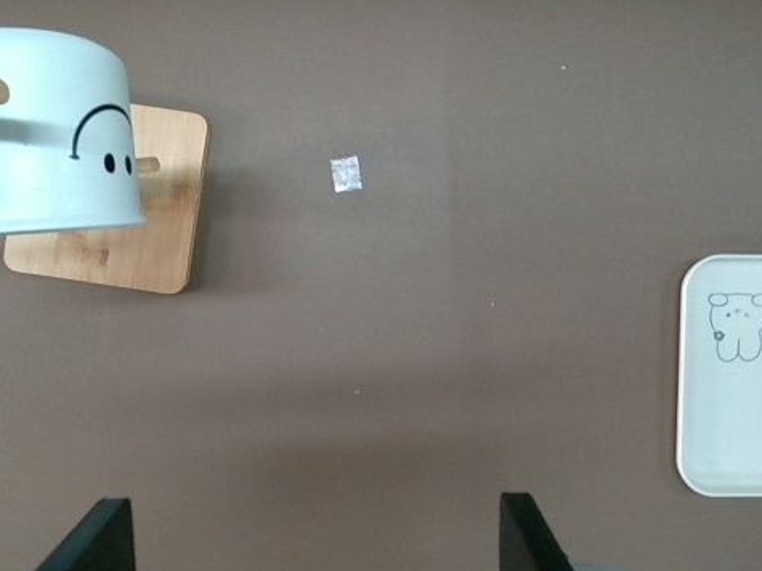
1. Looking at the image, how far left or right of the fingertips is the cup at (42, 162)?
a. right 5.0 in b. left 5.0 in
b. left 5.0 in
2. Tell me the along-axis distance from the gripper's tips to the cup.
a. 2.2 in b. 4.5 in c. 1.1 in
b. 4.5 in
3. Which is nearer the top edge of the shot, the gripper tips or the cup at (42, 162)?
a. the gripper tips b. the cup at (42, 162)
b. the cup at (42, 162)
